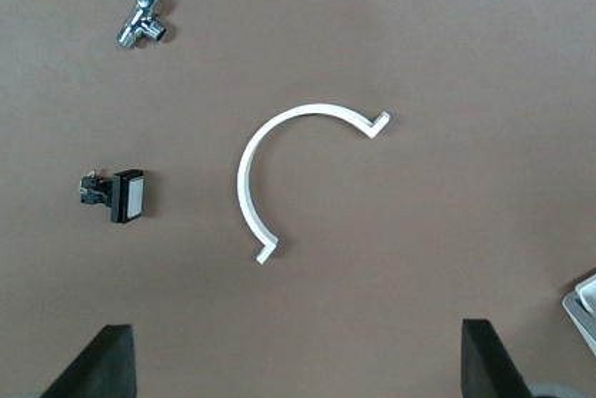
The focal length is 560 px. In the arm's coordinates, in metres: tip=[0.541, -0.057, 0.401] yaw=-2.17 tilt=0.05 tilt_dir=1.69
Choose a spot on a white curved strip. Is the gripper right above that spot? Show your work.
White curved strip: pixel (318, 109)
Where the gripper would land: (340, 136)
Offset right in the image ≈ -0.021 m
Offset up in the image ≈ 0.029 m
Image right, in the arm's axes = (cos(yaw), sin(yaw)) = (cos(-2.17), sin(-2.17)) = (-0.564, -0.826)
Image up, in the arm's axes = (-sin(yaw), cos(yaw)) = (0.826, -0.564)
Move = offset right * image right + offset up * image up = -0.021 * (-0.564, -0.826) + 0.029 * (0.826, -0.564) = (0.036, 0.001) m
Target = tip + move = (0.541, -0.057) + (0.036, 0.001) = (0.577, -0.056) m
Length of the move = sqrt(0.036^2 + 0.001^2) = 0.036 m
Lined up (within 0.02 m)? 0.036 >= 0.02, so no
